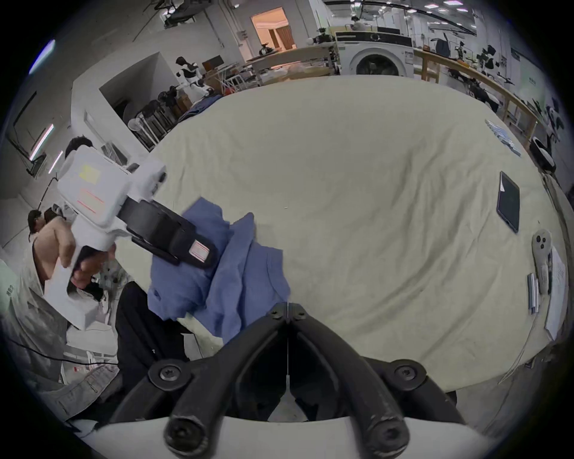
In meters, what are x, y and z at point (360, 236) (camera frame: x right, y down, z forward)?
(0.105, 0.009, 0.227)

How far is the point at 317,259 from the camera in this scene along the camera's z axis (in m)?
0.23

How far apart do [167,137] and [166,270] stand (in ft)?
3.53

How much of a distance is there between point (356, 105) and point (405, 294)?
1.718 feet

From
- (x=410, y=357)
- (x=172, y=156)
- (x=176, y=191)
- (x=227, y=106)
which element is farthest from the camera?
(x=227, y=106)

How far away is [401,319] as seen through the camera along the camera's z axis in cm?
16.0

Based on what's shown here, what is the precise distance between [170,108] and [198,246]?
17.766 ft

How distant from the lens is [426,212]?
0.21 metres

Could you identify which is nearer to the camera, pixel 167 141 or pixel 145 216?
pixel 145 216

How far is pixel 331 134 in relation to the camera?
35.3 cm

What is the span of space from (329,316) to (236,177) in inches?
13.22

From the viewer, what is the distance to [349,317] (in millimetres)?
182

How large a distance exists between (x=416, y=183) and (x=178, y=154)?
30.46 inches

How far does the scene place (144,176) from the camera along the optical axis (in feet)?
0.46

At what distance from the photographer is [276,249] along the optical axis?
0.795ft

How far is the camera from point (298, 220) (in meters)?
0.27

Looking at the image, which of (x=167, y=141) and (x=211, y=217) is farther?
(x=167, y=141)

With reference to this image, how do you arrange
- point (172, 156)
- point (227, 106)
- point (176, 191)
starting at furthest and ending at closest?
point (227, 106)
point (172, 156)
point (176, 191)

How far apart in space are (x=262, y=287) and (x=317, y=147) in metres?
0.30

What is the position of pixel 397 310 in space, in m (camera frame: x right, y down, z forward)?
(0.137, 0.100, 0.167)

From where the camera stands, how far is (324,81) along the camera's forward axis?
0.61 m

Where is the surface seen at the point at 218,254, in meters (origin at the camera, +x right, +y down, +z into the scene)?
(-0.086, 0.030, 0.200)
